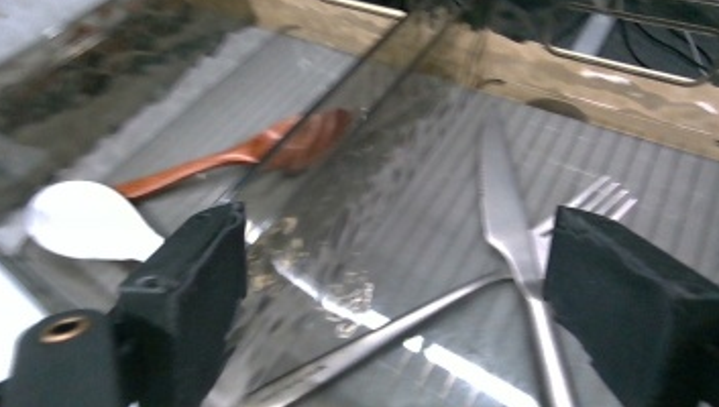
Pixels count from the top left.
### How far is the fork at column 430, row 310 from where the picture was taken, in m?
0.199

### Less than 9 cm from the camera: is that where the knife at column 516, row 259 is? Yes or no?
no

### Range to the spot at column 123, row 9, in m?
0.274

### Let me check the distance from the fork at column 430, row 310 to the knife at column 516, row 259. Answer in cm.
4.8

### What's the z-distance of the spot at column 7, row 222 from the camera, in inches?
10.4

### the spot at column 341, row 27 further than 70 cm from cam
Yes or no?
no

